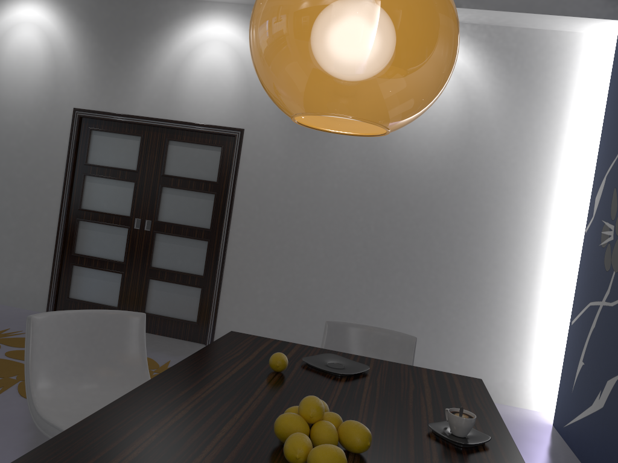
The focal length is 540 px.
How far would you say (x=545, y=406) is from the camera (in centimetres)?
452

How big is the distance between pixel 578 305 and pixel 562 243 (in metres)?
0.63

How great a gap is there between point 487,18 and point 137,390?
4.16 meters

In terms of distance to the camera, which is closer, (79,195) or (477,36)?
(477,36)

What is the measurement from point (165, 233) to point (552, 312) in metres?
3.54

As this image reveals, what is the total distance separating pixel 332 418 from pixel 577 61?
13.8ft

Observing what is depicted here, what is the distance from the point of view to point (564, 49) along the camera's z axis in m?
4.48

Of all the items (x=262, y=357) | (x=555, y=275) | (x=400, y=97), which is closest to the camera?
(x=400, y=97)

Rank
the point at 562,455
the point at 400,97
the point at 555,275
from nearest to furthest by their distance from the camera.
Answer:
the point at 400,97 < the point at 562,455 < the point at 555,275

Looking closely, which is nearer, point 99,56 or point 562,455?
point 562,455

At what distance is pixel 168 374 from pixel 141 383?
28.6 inches

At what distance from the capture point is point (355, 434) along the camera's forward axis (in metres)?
1.33

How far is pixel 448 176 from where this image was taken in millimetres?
4650

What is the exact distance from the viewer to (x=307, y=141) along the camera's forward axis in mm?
4865

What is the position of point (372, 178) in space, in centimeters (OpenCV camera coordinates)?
(56, -47, 476)

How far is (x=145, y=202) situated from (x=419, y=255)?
2.64 metres

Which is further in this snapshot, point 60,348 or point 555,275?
point 555,275

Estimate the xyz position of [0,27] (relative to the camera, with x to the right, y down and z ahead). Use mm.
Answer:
(-3110, -2062, 5403)

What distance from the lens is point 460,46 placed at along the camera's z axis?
15.2ft

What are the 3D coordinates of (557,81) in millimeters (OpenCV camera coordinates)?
(2084, -1259, 4492)

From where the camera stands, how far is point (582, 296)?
4.02m

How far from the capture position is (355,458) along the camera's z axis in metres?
1.33

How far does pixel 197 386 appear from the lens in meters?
1.67
